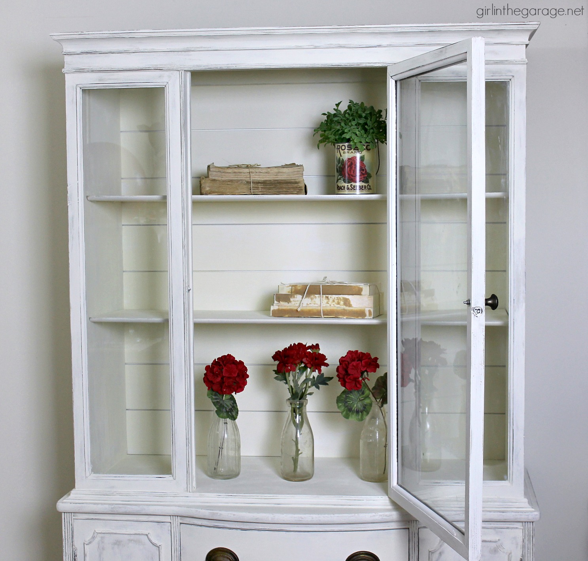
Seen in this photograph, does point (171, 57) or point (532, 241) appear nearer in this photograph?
point (171, 57)

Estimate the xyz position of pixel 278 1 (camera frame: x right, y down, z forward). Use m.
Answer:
(-0.06, -1.03, 2.05)

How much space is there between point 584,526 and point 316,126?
68.6 inches

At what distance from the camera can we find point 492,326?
1626mm

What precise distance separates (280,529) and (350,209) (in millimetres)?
1079

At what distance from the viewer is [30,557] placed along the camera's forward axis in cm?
217

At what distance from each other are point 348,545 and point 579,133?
1.58m

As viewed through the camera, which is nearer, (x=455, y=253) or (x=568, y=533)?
(x=455, y=253)

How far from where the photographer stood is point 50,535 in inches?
86.0

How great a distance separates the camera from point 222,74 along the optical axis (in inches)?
78.1

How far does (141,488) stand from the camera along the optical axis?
170 centimetres

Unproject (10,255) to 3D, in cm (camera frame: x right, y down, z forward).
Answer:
(-110, -10, 214)

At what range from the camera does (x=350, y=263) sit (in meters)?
2.01

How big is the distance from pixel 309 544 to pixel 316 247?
979 mm

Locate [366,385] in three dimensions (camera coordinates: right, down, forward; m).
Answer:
(0.24, 0.34, 1.80)

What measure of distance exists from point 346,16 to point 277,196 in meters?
0.80

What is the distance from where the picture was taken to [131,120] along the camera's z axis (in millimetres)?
1684

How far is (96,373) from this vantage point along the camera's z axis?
1.74 meters

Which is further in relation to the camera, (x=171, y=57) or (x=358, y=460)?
(x=358, y=460)

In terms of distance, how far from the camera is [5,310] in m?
2.15

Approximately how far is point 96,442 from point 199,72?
130 centimetres
